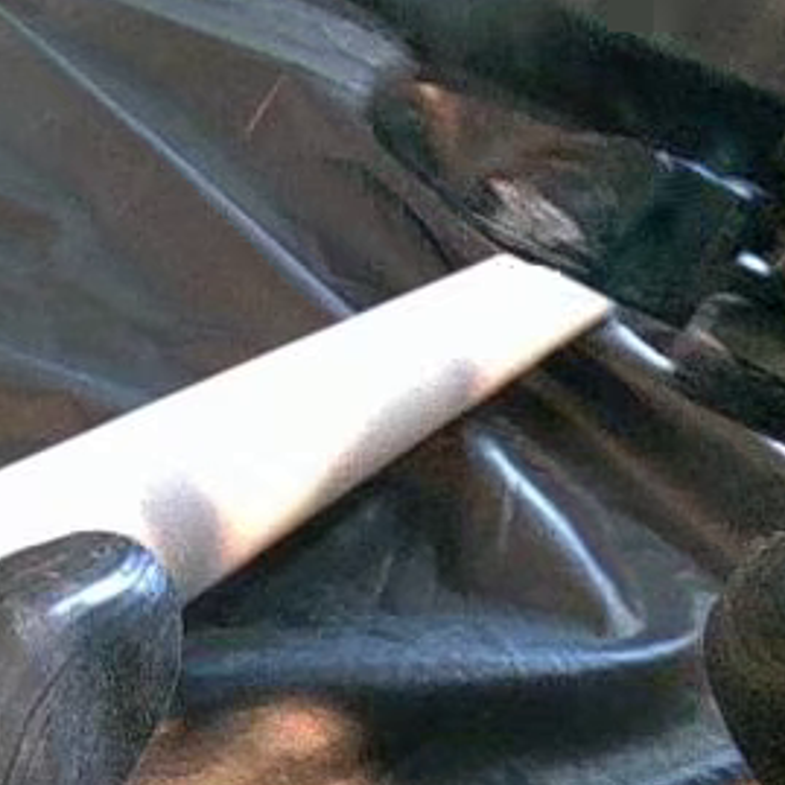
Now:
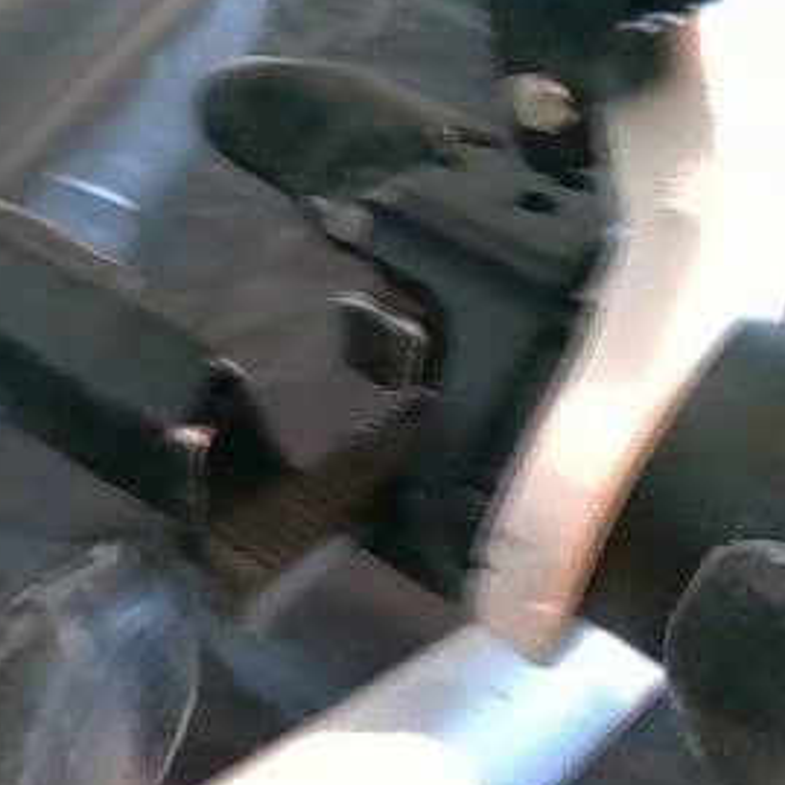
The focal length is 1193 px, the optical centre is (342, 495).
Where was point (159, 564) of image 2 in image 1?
on the gripper
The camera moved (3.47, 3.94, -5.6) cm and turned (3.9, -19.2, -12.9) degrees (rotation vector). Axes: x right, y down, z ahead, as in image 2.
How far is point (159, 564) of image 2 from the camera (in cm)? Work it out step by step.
In image 1: it moves with the camera, so can't triangulate
Depth by eye ≈ 9.6 cm
